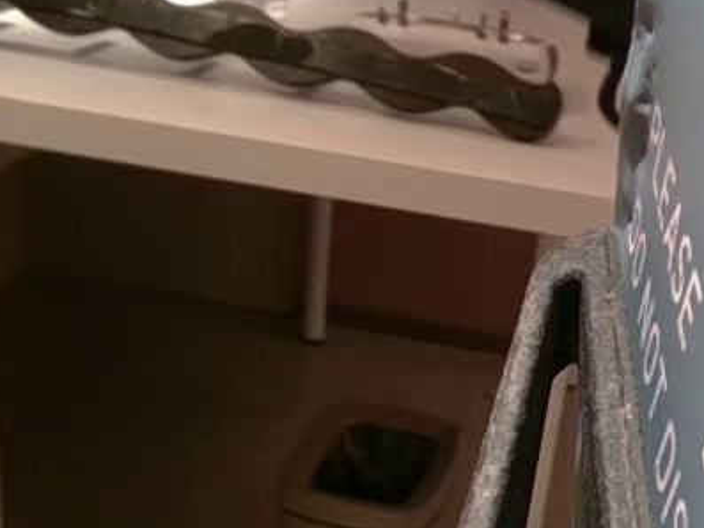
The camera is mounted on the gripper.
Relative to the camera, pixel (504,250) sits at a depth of 81.1 inches.
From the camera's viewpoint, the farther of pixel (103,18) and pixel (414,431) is pixel (414,431).
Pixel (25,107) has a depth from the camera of 32.9 inches.
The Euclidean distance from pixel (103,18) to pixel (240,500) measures 35.8 inches.
